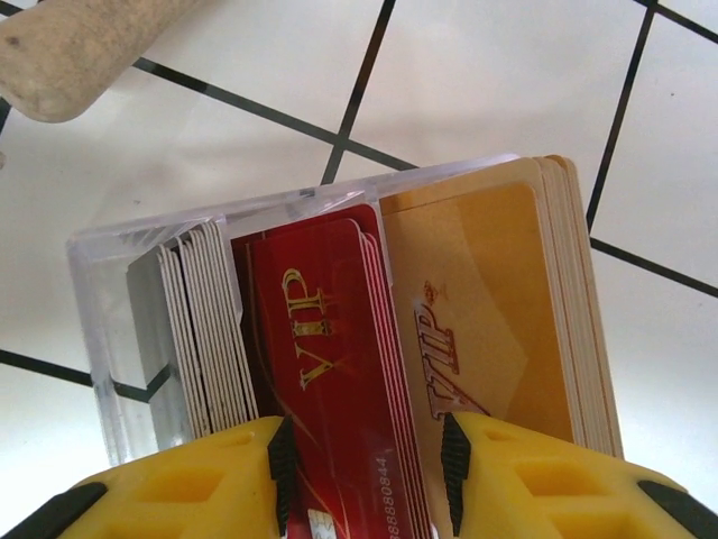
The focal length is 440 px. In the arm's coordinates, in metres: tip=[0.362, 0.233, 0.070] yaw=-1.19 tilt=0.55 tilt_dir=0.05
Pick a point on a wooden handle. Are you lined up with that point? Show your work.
Wooden handle: pixel (65, 49)
Where the gripper would land: (368, 437)
Offset right in the picture ≈ -0.066 m
Offset up in the picture ≈ 0.087 m
Picture right, in the arm's axes = (cos(yaw), sin(yaw)) = (cos(-1.19), sin(-1.19)) = (0.372, -0.928)
Picture up, in the arm's axes = (-sin(yaw), cos(yaw)) = (0.928, 0.372)
Move = offset right × picture right + offset up × picture up = -0.066 × (0.372, -0.928) + 0.087 × (0.928, 0.372) = (0.056, 0.094) m
New position = tip + move = (0.362, 0.233) + (0.056, 0.094) = (0.418, 0.327) m
Distance to move = √(0.056² + 0.094²) = 0.109 m
Lined up (within 0.02 m)? 0.109 ≥ 0.02, so no
